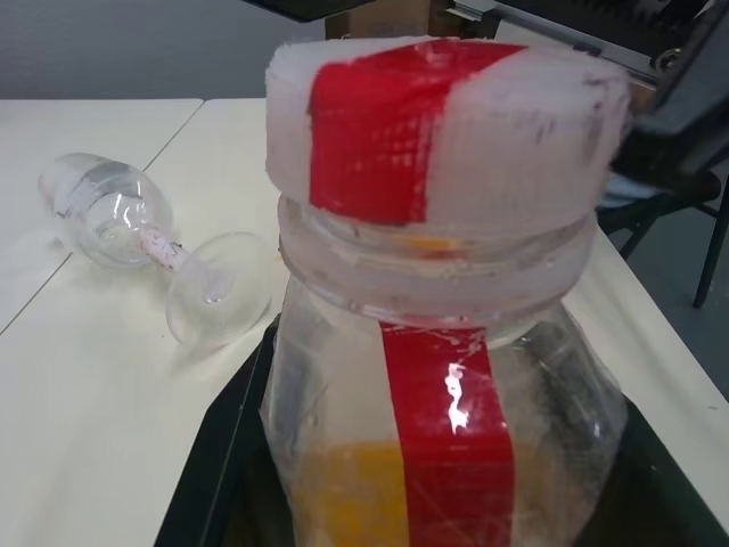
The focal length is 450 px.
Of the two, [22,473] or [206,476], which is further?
[22,473]

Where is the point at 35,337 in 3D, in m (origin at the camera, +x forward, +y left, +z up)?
(0.266, 0.197, -0.037)

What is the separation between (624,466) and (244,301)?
245 mm

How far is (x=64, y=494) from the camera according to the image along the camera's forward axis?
0.193 metres

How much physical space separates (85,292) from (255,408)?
28.7 cm

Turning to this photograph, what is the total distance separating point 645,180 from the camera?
0.241ft

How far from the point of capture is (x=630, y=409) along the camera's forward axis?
0.067m

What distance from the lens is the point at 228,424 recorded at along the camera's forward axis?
0.208ft

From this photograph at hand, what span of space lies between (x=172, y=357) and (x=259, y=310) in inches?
2.20

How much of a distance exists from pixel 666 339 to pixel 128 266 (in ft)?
1.092

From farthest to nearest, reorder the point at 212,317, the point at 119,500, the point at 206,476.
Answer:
1. the point at 212,317
2. the point at 119,500
3. the point at 206,476

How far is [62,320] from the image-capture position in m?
0.276

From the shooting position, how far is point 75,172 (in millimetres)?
282

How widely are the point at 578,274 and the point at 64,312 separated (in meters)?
0.311

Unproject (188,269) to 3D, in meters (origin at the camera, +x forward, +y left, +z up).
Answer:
(0.256, 0.100, 0.004)

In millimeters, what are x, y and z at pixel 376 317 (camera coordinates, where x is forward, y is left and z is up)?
(62, -2, -6)

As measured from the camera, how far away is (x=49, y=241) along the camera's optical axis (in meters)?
0.345

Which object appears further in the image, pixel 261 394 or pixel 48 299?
pixel 48 299

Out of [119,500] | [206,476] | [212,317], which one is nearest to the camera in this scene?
[206,476]

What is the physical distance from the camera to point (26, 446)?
21.2 centimetres

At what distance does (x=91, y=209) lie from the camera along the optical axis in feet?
0.904

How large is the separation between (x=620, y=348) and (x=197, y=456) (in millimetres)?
260

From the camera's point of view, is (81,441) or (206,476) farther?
(81,441)
